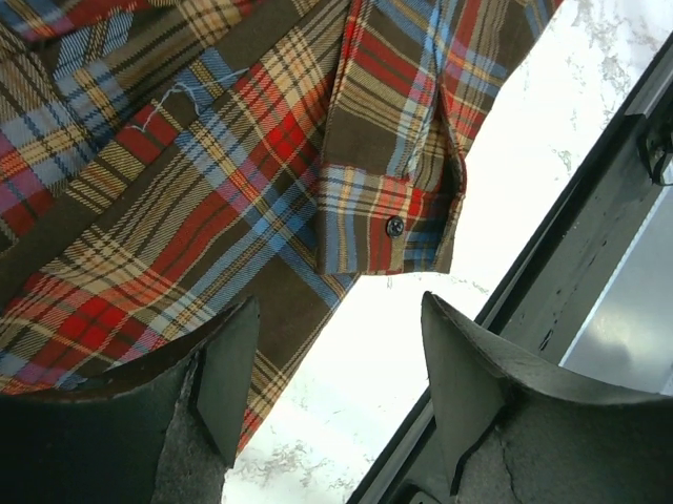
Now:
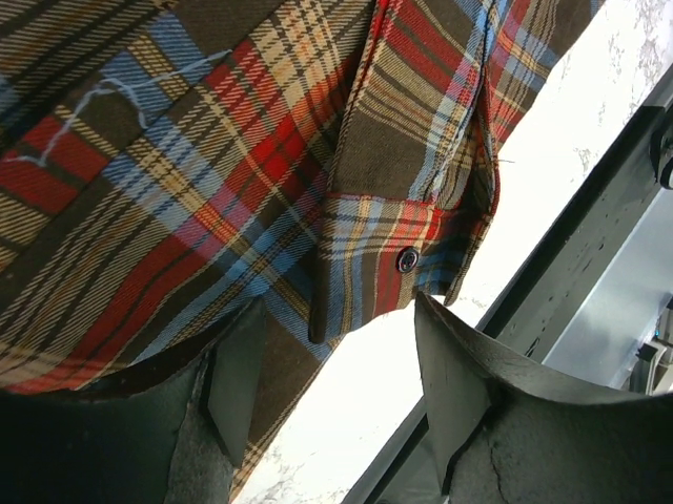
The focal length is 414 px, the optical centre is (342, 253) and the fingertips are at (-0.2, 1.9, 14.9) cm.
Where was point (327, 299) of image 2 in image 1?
[324, 240]
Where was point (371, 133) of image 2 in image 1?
[350, 123]
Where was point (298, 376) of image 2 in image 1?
[312, 317]
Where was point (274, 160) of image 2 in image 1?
[283, 144]
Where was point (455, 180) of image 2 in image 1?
[431, 167]
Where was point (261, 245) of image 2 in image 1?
[277, 208]
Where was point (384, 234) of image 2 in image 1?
[370, 201]
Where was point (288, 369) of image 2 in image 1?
[304, 309]
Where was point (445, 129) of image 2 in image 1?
[411, 123]
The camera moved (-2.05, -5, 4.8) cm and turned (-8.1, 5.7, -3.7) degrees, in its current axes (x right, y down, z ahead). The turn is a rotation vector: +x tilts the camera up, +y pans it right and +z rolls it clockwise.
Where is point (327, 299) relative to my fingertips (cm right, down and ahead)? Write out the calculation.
In image 1: (324, 240)
Lens distortion: small
Without the rotation = (324, 240) rotated by (8.1, -5.7, 3.7) degrees = (285, 178)
Disparity in y = 178 - 299 = -121 px
Pixels from centre = 178 - 253 = -75 px
Depth = (focal length * move down - pixels from centre * move ahead) / disparity = (414 * (-5) - (-75) * 4.8) / (-121) = (-2070 - (-360)) / (-121) = -1710 / (-121) = 14.1 cm
Right of the camera = (x - centre x) * depth / focal length = (327 - 342) * 14.1 / 414 = -0.5 cm
Down from the camera = (y - centre y) * depth / focal length = (299 - 253) * 14.1 / 414 = 1.6 cm
From the fingertips = (right, down, depth) - fingertips = (-0.5, 1.6, 14.1) - (-0.2, 1.9, 14.9) = (-0.3, -0.3, -0.8) cm
Would closing now pinch that exact spot? yes
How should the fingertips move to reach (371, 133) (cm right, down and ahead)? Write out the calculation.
In image 1: (350, 123)
Lens distortion: small
Without the rotation = (350, 123) rotated by (8.1, -5.7, 3.7) degrees = (319, 54)
Disparity in y = 54 - 133 = -79 px
Pixels from centre = 54 - 253 = -199 px
Depth = (focal length * move down - pixels from centre * move ahead) / disparity = (414 * (-5) - (-199) * 4.8) / (-79) = (-2070 - (-955.2)) / (-79) = -1114.8 / (-79) = 14.1 cm
Right of the camera = (x - centre x) * depth / focal length = (371 - 342) * 14.1 / 414 = 1.0 cm
Down from the camera = (y - centre y) * depth / focal length = (133 - 253) * 14.1 / 414 = -4.1 cm
From the fingertips = (right, down, depth) - fingertips = (1.0, -4.1, 14.1) - (-0.2, 1.9, 14.9) = (1.2, -6.0, -0.8) cm
Would closing now pinch that exact spot? no
